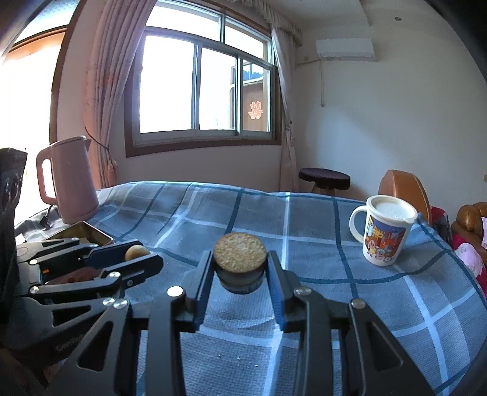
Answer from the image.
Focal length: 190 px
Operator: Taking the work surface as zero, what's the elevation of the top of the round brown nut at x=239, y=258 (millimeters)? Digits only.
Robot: 112
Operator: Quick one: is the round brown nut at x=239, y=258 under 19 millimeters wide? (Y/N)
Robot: N.
